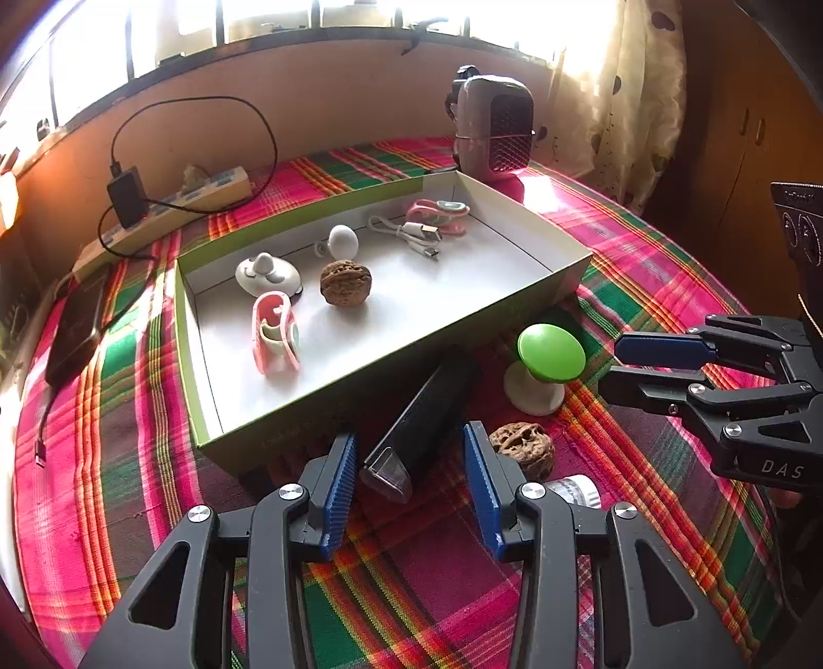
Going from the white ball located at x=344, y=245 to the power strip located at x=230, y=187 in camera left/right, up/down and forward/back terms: 6 inches left, 5 inches up and 3 inches forward.
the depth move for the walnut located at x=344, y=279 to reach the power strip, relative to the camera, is farther
